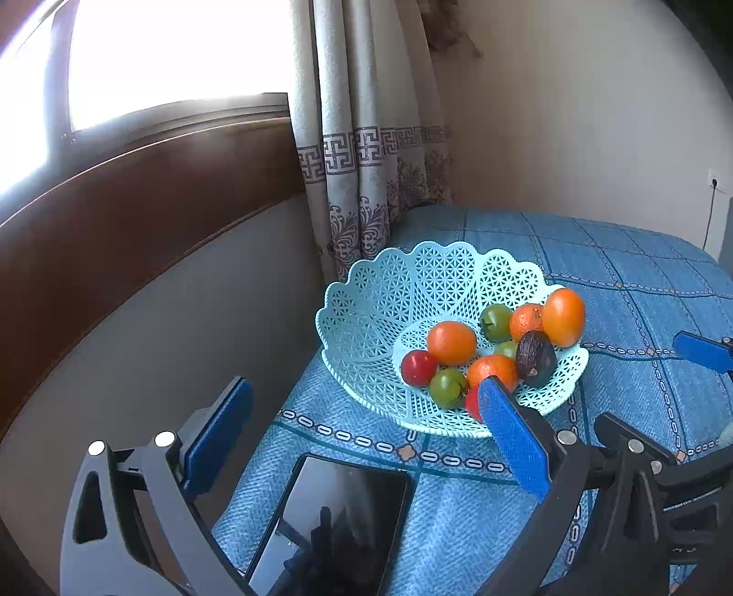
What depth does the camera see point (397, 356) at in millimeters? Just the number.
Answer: 243
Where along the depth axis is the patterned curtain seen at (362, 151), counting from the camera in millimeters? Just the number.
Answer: 299
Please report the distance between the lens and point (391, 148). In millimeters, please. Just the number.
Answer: 434
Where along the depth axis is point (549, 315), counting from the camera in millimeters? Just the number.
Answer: 171
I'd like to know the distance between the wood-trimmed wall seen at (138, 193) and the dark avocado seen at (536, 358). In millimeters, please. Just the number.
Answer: 331
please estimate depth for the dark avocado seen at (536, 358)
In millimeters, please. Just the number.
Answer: 161
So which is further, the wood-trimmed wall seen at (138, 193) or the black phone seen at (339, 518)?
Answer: wood-trimmed wall
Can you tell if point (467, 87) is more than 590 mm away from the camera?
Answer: yes
